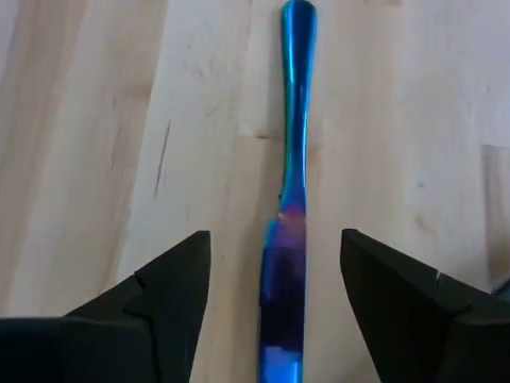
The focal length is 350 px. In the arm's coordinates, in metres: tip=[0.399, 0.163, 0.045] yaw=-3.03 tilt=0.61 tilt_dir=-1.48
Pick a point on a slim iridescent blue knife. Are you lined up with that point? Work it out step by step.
Slim iridescent blue knife: pixel (287, 223)
Spot straight below the gripper: (272, 257)
Error right in the picture ≈ 0.007 m
Error up in the picture ≈ 0.015 m
Picture right, in the arm's axes = (cos(yaw), sin(yaw)) = (cos(-3.03), sin(-3.03)) = (-0.994, -0.111)
Picture up, in the arm's axes = (-sin(yaw), cos(yaw)) = (0.111, -0.994)
Move = error right × picture right + error up × picture up = 0.007 × (-0.994, -0.111) + 0.015 × (0.111, -0.994) = (-0.005, -0.016) m
Target = tip + move = (0.399, 0.163) + (-0.005, -0.016) = (0.394, 0.147) m
Distance to move = √((-0.005)² + (-0.016)²) = 0.017 m
Lined up (within 0.02 m)? 0.017 < 0.02, so yes
